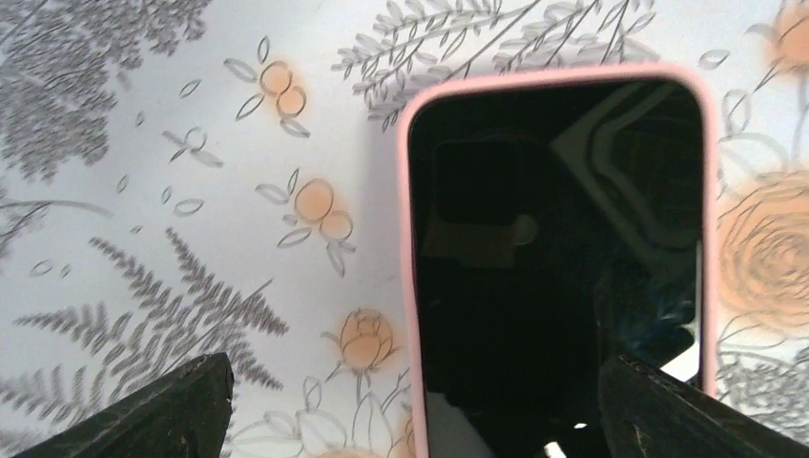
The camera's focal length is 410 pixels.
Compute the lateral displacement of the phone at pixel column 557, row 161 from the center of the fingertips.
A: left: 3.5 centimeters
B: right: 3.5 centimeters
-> B
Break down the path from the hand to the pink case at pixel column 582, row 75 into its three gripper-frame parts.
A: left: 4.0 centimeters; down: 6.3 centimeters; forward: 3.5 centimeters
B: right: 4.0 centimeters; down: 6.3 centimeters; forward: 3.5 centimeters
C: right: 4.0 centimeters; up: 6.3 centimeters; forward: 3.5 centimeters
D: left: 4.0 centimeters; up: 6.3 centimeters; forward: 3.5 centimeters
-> C
